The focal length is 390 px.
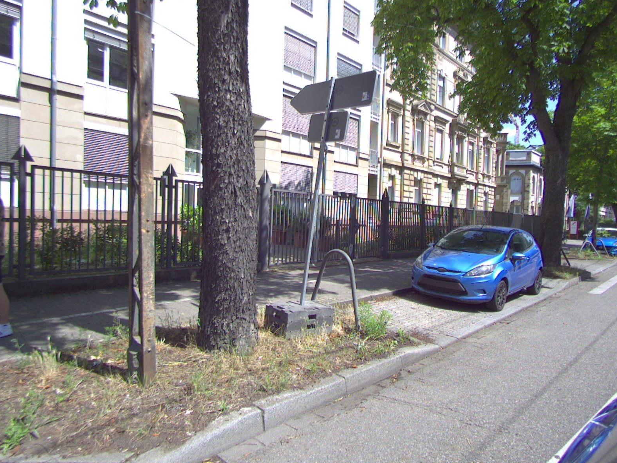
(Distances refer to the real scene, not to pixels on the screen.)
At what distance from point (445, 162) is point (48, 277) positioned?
91.7ft

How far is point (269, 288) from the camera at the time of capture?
737cm

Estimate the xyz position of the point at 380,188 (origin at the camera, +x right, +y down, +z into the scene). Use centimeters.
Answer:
(426, -247, 2359)

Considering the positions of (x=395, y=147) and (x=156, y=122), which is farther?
(x=395, y=147)

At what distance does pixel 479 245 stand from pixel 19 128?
1217 cm

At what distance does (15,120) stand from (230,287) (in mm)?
8434

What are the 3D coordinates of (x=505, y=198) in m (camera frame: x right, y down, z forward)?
(22.71, -3.69, 46.37)

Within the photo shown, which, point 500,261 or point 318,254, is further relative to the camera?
point 318,254

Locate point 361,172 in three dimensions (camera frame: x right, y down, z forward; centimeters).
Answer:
(296, -319, 2208)

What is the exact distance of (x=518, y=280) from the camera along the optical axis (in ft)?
25.4

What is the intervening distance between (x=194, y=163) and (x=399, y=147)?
13760 mm

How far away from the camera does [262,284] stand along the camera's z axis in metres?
7.74

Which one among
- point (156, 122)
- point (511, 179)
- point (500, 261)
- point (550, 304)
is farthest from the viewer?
point (511, 179)

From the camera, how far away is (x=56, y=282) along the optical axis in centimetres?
615

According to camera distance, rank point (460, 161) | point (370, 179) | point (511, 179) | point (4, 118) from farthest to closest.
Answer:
point (511, 179) > point (460, 161) > point (370, 179) > point (4, 118)

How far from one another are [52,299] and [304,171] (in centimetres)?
1404

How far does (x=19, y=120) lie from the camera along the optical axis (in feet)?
34.5

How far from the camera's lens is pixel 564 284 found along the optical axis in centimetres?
1018

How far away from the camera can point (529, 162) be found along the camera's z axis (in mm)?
45412

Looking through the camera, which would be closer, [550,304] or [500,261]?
[500,261]

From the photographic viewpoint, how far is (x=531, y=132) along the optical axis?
12216 millimetres

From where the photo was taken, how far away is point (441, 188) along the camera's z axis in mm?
29657

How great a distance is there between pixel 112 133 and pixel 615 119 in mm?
20780
